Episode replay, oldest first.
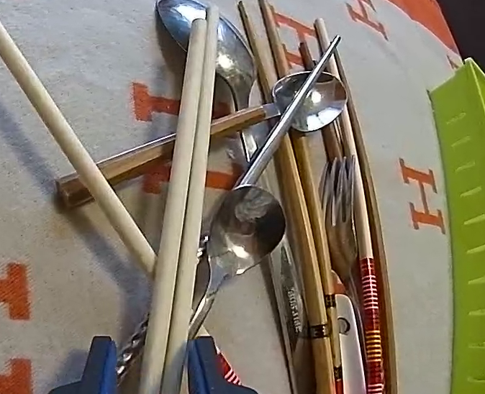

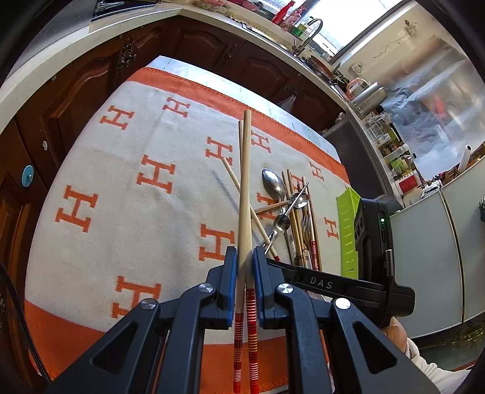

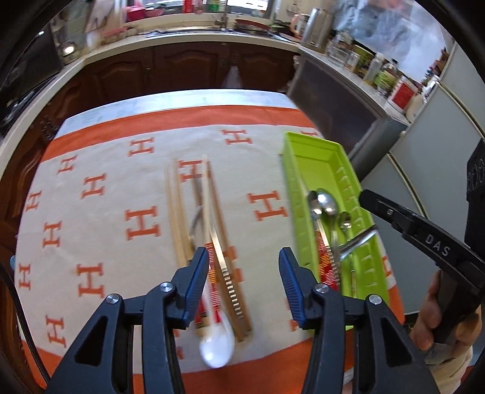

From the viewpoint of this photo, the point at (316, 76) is 666 mm away.
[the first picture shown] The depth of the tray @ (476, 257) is 262 mm.
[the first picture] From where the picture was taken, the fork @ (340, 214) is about 200 mm away.
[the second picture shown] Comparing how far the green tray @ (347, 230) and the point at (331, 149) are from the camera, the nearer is the green tray @ (347, 230).
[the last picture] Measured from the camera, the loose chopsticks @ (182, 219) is 230 mm away.
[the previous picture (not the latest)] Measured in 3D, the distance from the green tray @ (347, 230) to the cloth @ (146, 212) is 386 mm.
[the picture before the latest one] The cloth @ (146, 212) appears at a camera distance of 187 mm.
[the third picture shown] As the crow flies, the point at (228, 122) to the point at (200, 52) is 634 mm.
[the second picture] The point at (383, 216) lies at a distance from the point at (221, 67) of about 937 mm.
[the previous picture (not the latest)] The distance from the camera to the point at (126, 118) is 215 mm.
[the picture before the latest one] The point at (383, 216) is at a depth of 137 mm.
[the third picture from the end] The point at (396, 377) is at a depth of 199 mm.
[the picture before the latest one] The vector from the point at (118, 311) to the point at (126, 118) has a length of 252 mm.
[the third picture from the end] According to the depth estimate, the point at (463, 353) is 245 mm from the camera.
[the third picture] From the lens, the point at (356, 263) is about 234 mm away.
